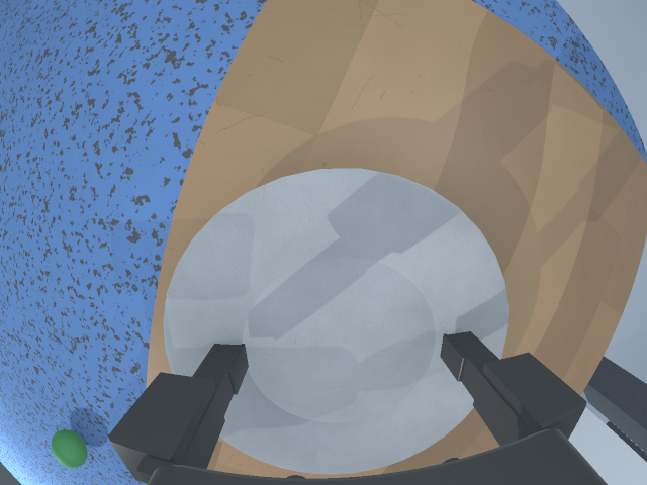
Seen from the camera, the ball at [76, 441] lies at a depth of 0.14 m.
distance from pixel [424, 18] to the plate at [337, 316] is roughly 0.16 m
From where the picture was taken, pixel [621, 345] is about 1.01 m away.
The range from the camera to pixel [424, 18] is 0.11 m.
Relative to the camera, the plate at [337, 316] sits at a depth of 0.13 m.
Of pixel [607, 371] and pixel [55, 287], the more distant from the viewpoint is pixel [607, 371].
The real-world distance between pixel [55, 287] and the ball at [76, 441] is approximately 0.16 m.
